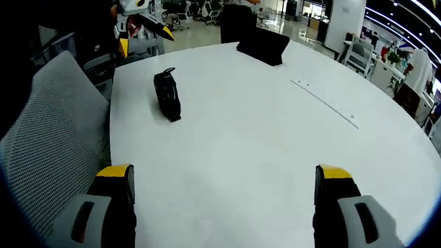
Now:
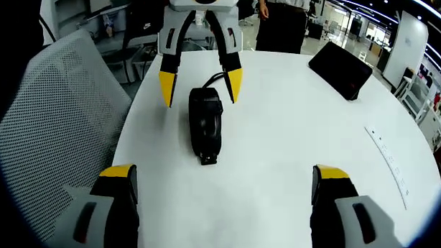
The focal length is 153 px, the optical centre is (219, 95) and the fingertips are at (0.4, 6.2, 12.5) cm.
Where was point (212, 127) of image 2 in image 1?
[172, 92]
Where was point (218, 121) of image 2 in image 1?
[175, 88]
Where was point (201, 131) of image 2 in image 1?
[165, 96]
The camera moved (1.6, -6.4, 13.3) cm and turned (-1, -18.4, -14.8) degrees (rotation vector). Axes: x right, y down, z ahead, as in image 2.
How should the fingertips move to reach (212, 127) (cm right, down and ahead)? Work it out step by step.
In image 1: (172, 92)
Lens distortion: small
Without the rotation = (172, 92) rotated by (1, 18.4, 14.8) degrees = (225, 84)
Shift in y = 84 − 127 = -43 px
Pixels from centre = 84 − 95 = -11 px
Depth = (focal length × move down − pixels from centre × move ahead) ÷ shift = (153 × (-6.4) − (-11) × 13.3) ÷ (-43) = (-979.2 − (-146.3)) ÷ (-43) = -832.9 ÷ (-43) = 19.4 cm
Right of the camera = (x − centre x) × depth ÷ focal length = (212 − 219) × 19.4 ÷ 153 = -0.9 cm
Down from the camera = (y − centre y) × depth ÷ focal length = (127 − 95) × 19.4 ÷ 153 = 4.1 cm
Offset = (right, down, depth) − fingertips = (-0.9, 4.1, 19.4) − (0.4, 6.2, 12.5) = (-1.3, -2.1, 6.9) cm
Between the fingers? no
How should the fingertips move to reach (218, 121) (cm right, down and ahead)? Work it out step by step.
In image 1: (175, 88)
Lens distortion: small
Without the rotation = (175, 88) rotated by (1, 18.4, 14.8) degrees = (228, 81)
Shift in y = 81 − 121 = -40 px
Pixels from centre = 81 − 95 = -14 px
Depth = (focal length × move down − pixels from centre × move ahead) ÷ shift = (153 × (-6.4) − (-14) × 13.3) ÷ (-40) = (-979.2 − (-186.2)) ÷ (-40) = -793 ÷ (-40) = 19.8 cm
Right of the camera = (x − centre x) × depth ÷ focal length = (218 − 219) × 19.8 ÷ 153 = -0.1 cm
Down from the camera = (y − centre y) × depth ÷ focal length = (121 − 95) × 19.8 ÷ 153 = 3.4 cm
Offset = (right, down, depth) − fingertips = (-0.1, 3.4, 19.8) − (0.4, 6.2, 12.5) = (-0.5, -2.8, 7.3) cm
Between the fingers? no
